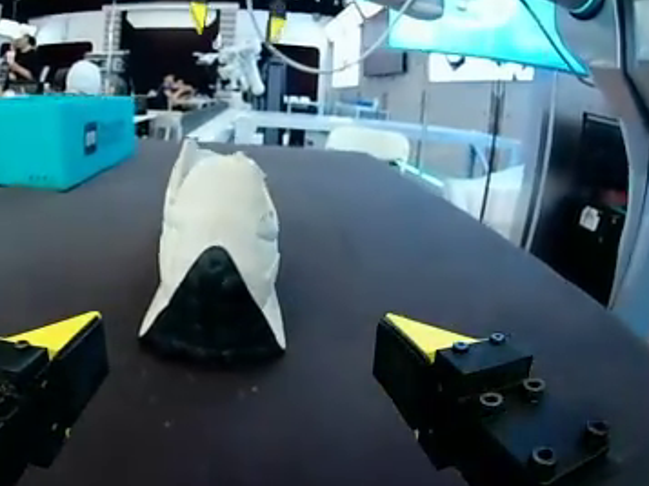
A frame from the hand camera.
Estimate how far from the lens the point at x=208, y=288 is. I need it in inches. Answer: About 7.6 in
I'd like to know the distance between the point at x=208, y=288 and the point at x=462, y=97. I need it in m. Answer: About 4.445 m
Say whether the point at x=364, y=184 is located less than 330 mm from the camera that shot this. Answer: No
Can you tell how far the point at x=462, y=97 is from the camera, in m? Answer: About 3.982 m
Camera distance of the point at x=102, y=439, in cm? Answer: About 14.6 cm
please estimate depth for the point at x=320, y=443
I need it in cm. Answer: About 17.7 cm
